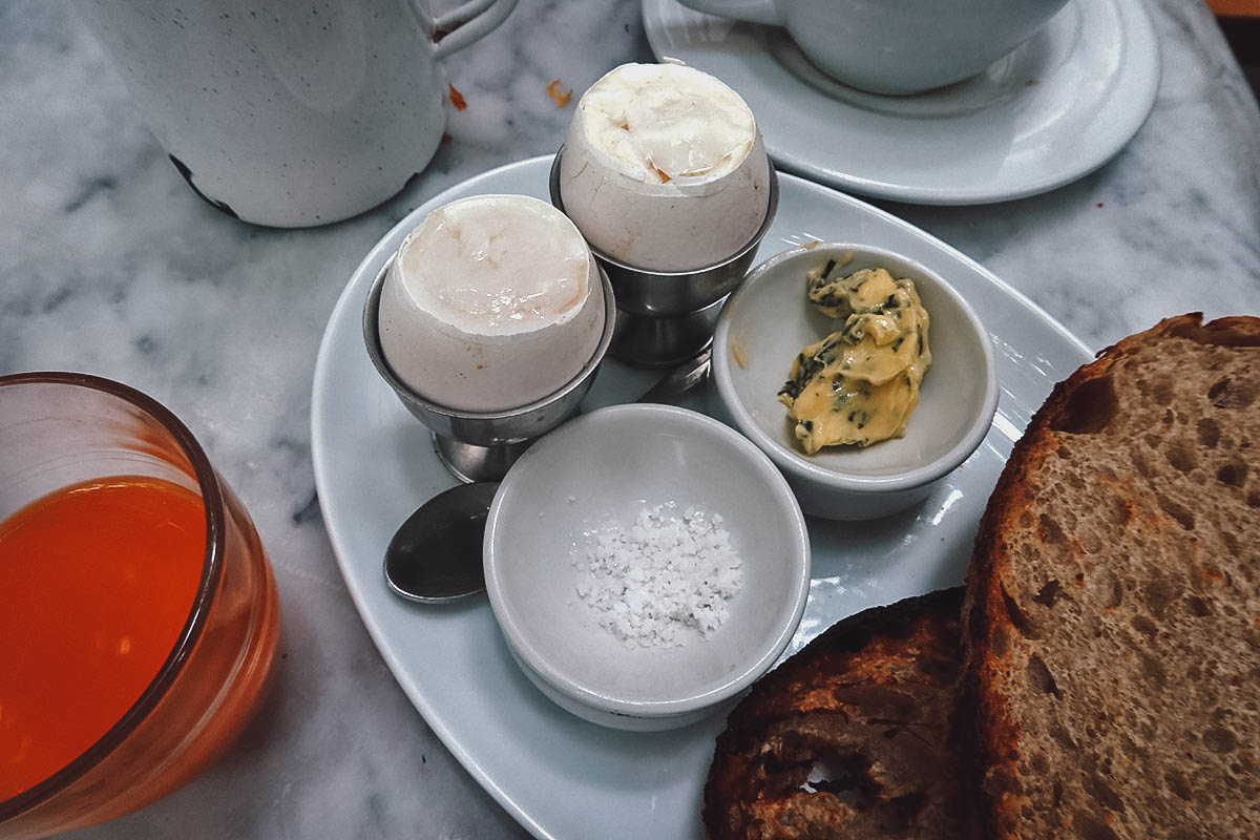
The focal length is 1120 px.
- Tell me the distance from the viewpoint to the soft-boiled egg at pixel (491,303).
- about 21.9 centimeters
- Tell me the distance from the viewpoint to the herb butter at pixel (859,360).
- about 24.9 centimeters
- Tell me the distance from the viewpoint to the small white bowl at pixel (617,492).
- about 25.2 centimeters
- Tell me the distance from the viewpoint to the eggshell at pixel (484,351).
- about 21.6 centimeters
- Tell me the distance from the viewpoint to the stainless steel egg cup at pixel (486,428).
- about 22.7 centimeters
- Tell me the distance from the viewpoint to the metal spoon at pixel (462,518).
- about 24.1 centimeters
